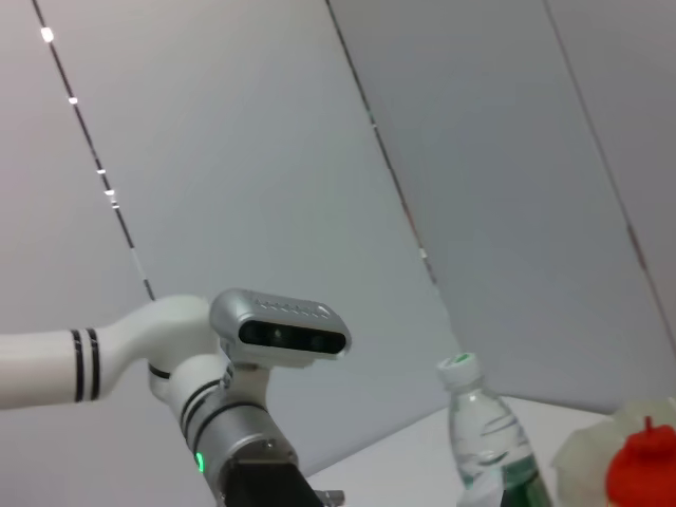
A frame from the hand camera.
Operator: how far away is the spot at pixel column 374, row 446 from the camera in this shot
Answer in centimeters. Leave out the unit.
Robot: 92.3
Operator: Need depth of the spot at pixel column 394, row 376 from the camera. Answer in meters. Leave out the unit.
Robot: 0.959
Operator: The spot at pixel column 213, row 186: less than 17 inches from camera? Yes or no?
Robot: no
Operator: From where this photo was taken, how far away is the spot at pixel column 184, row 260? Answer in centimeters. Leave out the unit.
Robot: 87.7
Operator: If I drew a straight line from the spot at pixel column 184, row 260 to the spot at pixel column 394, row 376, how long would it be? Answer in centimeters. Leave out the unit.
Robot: 35.2
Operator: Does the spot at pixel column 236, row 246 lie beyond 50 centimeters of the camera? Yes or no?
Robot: yes
